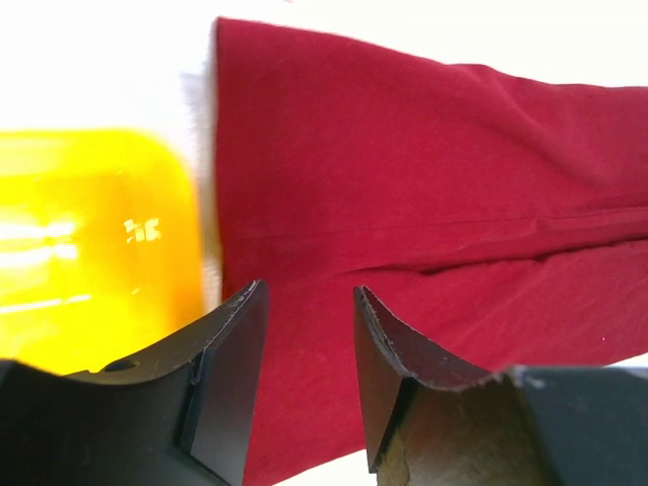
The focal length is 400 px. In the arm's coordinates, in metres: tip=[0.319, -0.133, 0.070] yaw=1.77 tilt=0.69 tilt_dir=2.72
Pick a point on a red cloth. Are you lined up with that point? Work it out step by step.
Red cloth: pixel (405, 172)
Going straight down, the gripper lands at: (272, 255)
Gap right in the image ≈ 0.075 m
Gap up in the image ≈ 0.034 m
Image right, in the arm's axes = (cos(yaw), sin(yaw)) = (cos(1.77), sin(1.77)) = (-0.198, 0.980)
Image up, in the arm's axes = (-sin(yaw), cos(yaw)) = (-0.980, -0.198)
Move = gap right * image right + gap up * image up = 0.075 * (-0.198, 0.980) + 0.034 * (-0.980, -0.198) = (-0.048, 0.067) m
Goal = tip + move = (0.319, -0.133) + (-0.048, 0.067) = (0.271, -0.066) m
Distance to move = sqrt((-0.048)^2 + 0.067^2) = 0.082 m
Lined up (within 0.02 m)? 0.082 >= 0.02, so no
